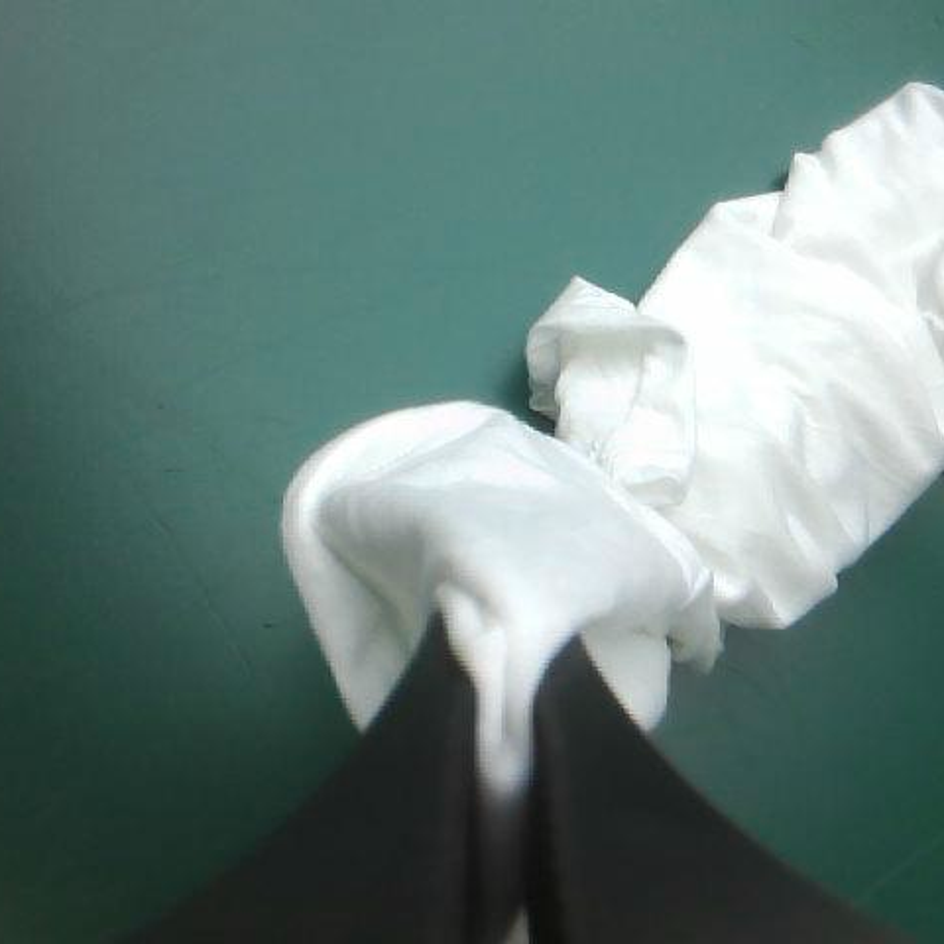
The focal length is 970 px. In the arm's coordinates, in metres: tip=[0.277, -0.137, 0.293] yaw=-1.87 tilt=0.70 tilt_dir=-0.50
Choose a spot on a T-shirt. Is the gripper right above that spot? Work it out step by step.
T-shirt: at (823, 394)
Going straight down, the gripper lands at: (400, 725)
Gap right in the image ≈ 0.142 m
Gap up in the image ≈ 0.106 m
Image right, in the arm's axes = (cos(yaw), sin(yaw)) = (cos(-1.87), sin(-1.87)) = (-0.295, -0.956)
Image up, in the arm's axes = (-sin(yaw), cos(yaw)) = (0.956, -0.295)
Move = gap right × image right + gap up × image up = 0.142 × (-0.295, -0.956) + 0.106 × (0.956, -0.295) = (0.059, -0.167) m
Goal = tip + move = (0.277, -0.137) + (0.059, -0.167) = (0.336, -0.304) m
Distance to move = √(0.059² + (-0.167)²) = 0.177 m
Lined up (within 0.02 m)? 0.177 ≥ 0.02, so no
